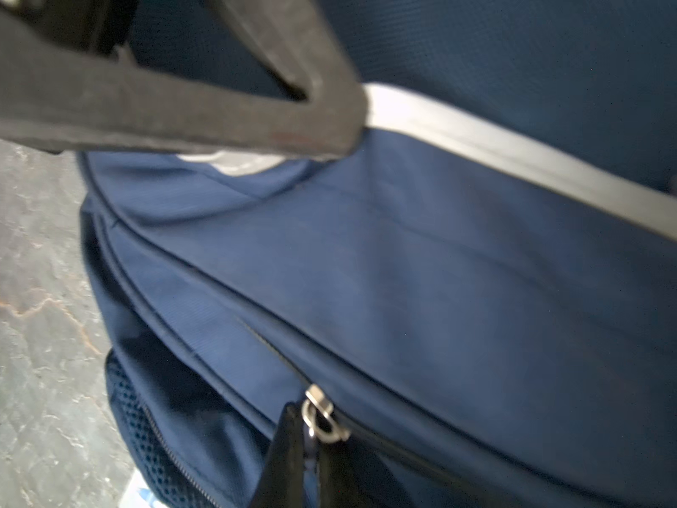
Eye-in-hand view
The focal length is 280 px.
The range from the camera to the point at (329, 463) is 7 centimeters.
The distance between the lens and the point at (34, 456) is 21 centimeters.
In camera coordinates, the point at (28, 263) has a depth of 24 centimeters.
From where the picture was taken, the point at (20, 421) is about 22 centimeters away.
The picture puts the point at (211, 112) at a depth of 6 centimeters.
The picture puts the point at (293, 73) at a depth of 6 centimeters.
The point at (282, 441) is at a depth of 7 centimeters.
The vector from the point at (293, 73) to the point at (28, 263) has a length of 34 centimeters.
